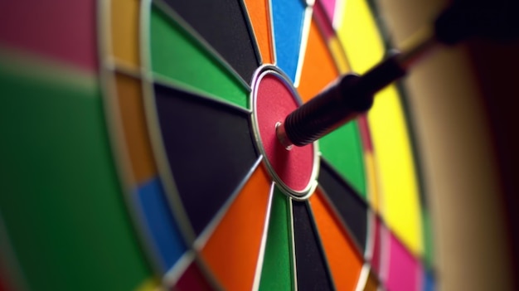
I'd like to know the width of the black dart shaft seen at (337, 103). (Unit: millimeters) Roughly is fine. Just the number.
9
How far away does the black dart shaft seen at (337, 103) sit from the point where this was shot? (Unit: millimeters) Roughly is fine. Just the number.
181
